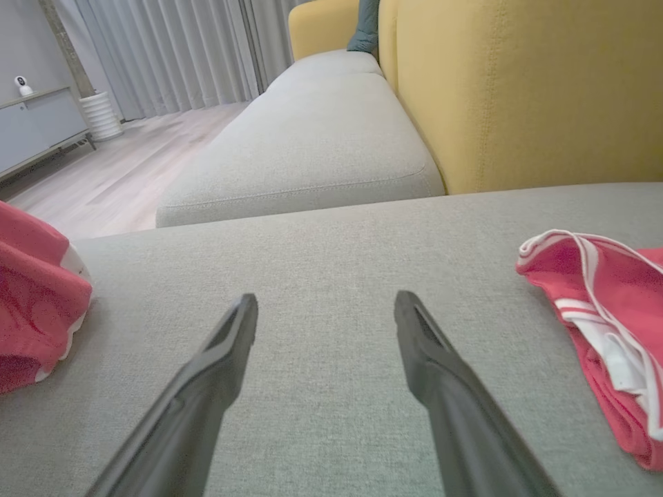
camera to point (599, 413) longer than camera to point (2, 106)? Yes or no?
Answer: No.
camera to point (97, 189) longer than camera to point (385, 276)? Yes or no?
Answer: Yes.
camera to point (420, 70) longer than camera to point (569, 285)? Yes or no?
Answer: Yes.
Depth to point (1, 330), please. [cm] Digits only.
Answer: 22.8
